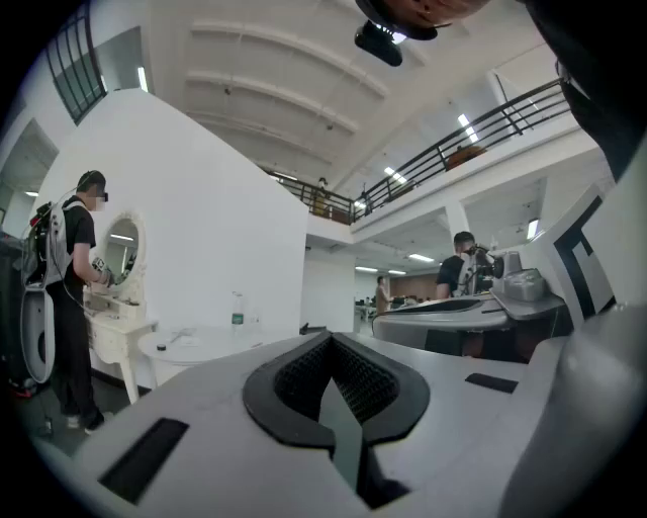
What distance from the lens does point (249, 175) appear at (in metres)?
1.341

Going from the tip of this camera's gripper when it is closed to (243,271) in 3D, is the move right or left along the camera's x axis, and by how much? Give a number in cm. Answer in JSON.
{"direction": "left", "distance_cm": 68.2}

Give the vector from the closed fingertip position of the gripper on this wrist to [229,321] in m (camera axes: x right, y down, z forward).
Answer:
(-0.747, 0.443, 0.904)

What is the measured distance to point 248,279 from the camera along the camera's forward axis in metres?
1.159

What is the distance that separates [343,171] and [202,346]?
16.671 feet

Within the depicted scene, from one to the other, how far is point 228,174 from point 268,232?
724mm

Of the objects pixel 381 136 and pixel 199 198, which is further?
pixel 381 136

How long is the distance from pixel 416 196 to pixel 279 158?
4.564m

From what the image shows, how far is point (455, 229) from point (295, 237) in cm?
202.7

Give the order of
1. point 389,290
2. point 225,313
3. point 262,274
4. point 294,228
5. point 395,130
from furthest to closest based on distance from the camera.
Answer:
point 389,290
point 395,130
point 294,228
point 262,274
point 225,313

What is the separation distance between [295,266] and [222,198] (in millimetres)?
925

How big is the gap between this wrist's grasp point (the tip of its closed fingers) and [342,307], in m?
4.619

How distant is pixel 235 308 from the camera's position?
1057mm

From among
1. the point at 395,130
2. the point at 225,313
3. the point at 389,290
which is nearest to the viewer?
the point at 225,313

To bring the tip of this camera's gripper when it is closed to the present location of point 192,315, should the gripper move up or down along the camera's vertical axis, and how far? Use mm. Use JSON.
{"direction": "down", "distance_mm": 386}

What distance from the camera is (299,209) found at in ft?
5.147

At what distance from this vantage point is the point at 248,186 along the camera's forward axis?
131.8 centimetres

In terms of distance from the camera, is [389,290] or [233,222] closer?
[233,222]

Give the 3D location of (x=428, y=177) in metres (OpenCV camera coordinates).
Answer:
(1.973, -1.534, 2.431)

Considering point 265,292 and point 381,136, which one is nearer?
point 265,292

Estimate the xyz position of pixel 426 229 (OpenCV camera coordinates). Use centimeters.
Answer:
(222.5, -61.7, 301.1)

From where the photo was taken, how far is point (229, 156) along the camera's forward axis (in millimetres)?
1268

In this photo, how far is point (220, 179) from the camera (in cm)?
119.6

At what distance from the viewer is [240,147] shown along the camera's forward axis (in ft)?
13.061

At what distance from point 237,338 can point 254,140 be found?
17.638 ft

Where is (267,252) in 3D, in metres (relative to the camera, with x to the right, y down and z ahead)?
(-0.514, -0.040, 1.293)

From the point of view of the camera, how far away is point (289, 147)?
4.215 meters
